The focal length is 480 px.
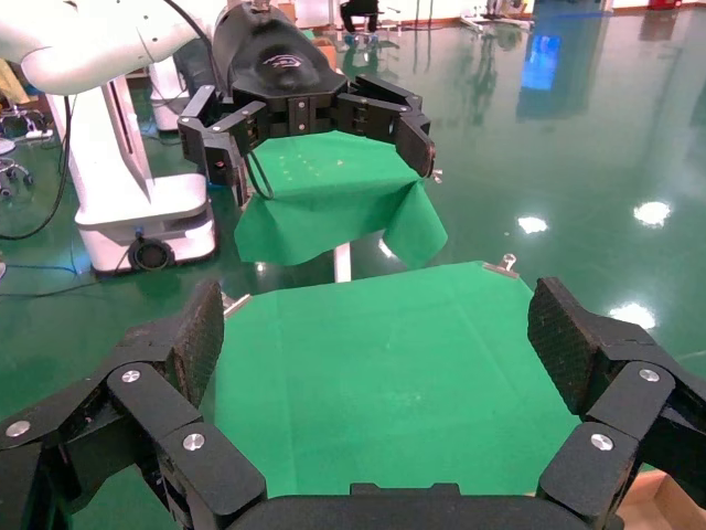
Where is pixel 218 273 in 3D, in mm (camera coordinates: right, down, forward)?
(-675, 42, 2421)

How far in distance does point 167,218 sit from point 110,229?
0.282 metres

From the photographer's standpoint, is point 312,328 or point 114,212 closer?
point 312,328

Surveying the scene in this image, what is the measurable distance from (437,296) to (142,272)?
196.6 cm

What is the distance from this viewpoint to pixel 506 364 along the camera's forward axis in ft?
2.593

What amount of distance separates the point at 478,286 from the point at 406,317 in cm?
18.1

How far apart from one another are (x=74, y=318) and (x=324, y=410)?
190.8 centimetres

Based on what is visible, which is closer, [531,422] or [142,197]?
[531,422]

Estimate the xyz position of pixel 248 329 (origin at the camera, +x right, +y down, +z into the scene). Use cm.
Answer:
(-18.9, 11.7, 87.2)

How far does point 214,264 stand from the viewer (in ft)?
8.159

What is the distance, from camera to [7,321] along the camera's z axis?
215.1 cm

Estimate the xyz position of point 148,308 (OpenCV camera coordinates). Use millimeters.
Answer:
(-960, 205, 2243)

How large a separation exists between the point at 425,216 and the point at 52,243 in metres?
2.172

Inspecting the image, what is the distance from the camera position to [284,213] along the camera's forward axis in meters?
1.418

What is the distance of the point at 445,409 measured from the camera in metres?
0.715

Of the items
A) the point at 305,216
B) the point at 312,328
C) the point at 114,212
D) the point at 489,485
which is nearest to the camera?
the point at 489,485

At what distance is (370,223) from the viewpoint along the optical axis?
5.510ft

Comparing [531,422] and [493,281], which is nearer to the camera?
[531,422]

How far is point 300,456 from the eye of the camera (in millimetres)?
646

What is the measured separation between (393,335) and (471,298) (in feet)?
0.633

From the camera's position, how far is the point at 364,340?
2.763 feet

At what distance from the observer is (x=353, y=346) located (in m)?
0.831

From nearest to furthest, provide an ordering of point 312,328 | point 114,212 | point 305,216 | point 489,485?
point 489,485 → point 312,328 → point 305,216 → point 114,212
